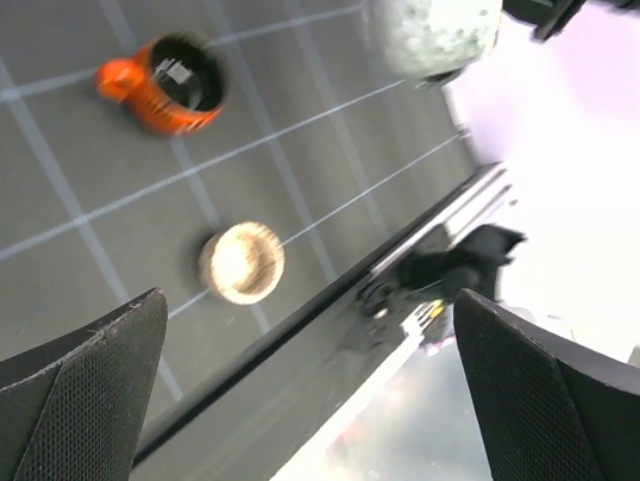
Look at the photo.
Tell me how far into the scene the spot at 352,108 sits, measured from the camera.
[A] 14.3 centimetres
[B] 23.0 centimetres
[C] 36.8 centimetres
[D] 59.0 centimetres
D
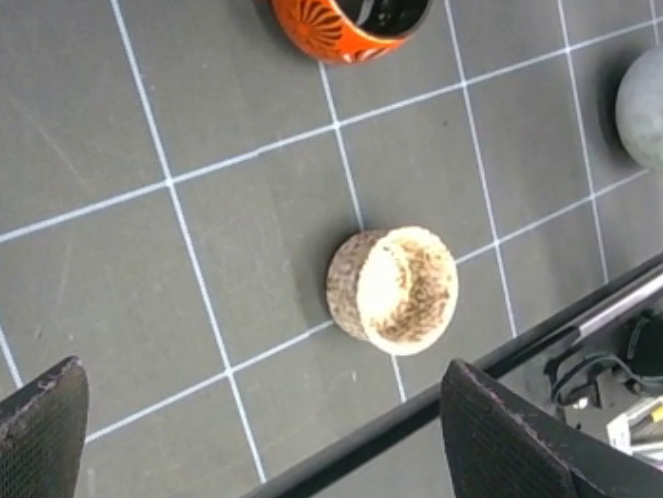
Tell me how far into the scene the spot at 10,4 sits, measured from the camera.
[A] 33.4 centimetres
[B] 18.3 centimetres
A
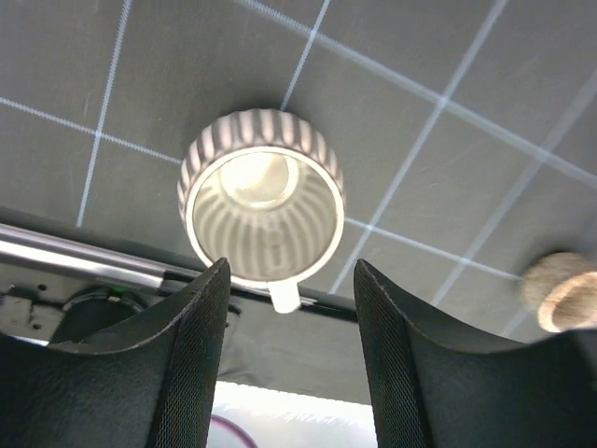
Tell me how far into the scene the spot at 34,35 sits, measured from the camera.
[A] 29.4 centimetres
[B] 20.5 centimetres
B
